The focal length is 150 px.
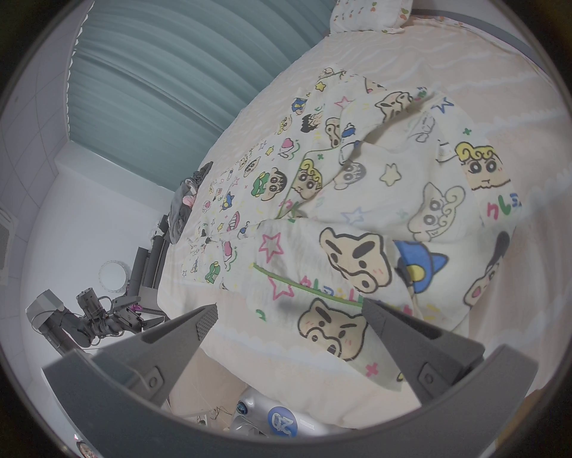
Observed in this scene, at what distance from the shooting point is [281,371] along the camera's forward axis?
0.121 meters

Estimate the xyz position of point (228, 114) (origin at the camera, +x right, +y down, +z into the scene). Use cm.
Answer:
(-57.7, -117.0, 128.5)

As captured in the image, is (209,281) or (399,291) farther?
(209,281)

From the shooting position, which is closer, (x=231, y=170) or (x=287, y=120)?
(x=287, y=120)

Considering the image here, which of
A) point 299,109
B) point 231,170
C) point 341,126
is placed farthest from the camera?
point 231,170

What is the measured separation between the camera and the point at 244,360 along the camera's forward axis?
0.519 feet

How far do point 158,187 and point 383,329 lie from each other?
3100 mm

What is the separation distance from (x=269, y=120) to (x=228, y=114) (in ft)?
4.387

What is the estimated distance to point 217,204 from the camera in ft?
1.375

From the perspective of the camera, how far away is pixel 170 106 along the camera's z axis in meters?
1.083

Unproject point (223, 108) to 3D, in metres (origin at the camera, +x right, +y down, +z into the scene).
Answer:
(-0.613, -1.200, 1.218)

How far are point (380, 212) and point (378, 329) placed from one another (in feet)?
0.278

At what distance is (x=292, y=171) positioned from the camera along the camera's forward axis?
0.692 ft

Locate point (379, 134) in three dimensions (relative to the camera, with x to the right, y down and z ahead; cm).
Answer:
(9.5, -9.7, 12.6)

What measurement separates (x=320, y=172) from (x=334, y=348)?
172mm

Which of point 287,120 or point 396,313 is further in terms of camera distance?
point 287,120

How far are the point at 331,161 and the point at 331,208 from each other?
5.8cm

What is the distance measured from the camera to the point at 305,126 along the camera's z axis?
0.753 feet

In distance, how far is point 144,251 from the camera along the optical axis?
186.4 centimetres

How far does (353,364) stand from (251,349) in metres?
0.128

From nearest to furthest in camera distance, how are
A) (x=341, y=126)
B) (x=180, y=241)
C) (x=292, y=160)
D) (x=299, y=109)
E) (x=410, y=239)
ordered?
(x=410, y=239) → (x=341, y=126) → (x=292, y=160) → (x=299, y=109) → (x=180, y=241)

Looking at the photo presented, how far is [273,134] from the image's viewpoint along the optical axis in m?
0.307

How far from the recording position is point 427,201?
3.20 inches
